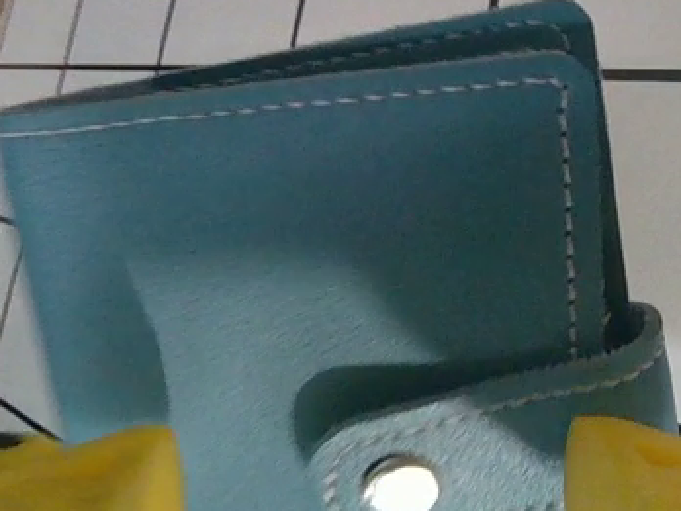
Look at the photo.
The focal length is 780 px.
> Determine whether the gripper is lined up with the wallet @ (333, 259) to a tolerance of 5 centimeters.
Yes
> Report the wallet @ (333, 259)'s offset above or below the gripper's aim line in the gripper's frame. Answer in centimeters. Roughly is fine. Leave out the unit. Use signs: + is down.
-2
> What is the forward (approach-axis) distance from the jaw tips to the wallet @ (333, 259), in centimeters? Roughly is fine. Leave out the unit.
1
